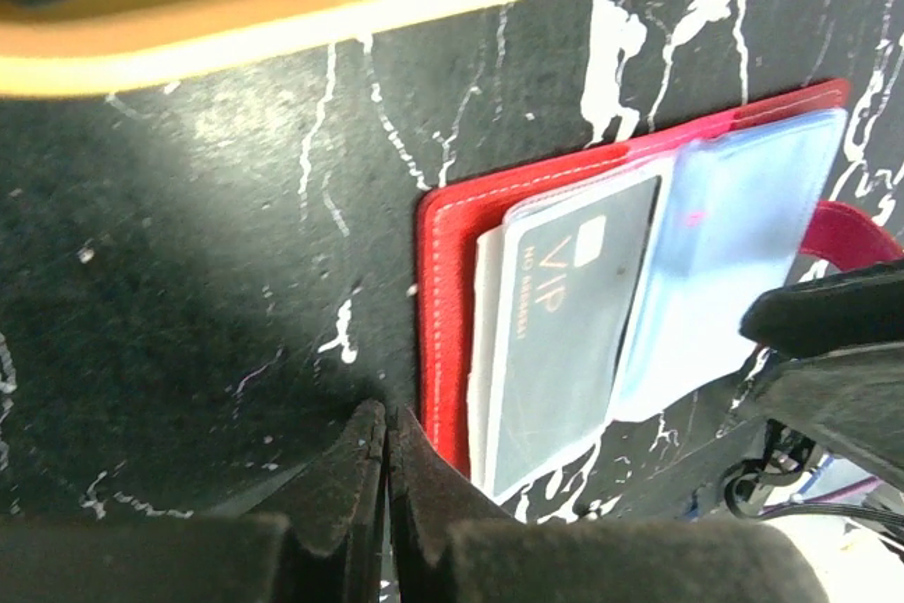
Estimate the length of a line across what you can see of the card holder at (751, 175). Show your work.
True size ~ 9.6 cm
Edge pixels: (669, 405), (766, 126)
Size in the image = sqrt((766 - 669)**2 + (405 - 126)**2) = 295 px
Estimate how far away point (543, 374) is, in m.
0.159
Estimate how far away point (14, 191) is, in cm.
8.6
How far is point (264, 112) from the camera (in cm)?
9.9
